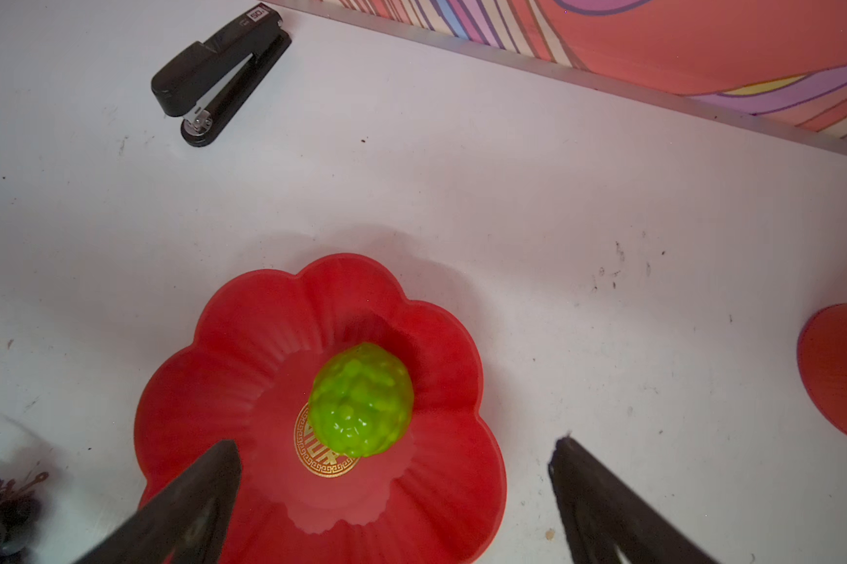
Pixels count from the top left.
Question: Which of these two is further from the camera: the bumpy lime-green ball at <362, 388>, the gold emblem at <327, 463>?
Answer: the gold emblem

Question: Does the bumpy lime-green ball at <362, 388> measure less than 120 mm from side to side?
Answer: yes

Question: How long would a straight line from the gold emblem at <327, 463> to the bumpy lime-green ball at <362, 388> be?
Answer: about 0.096 m

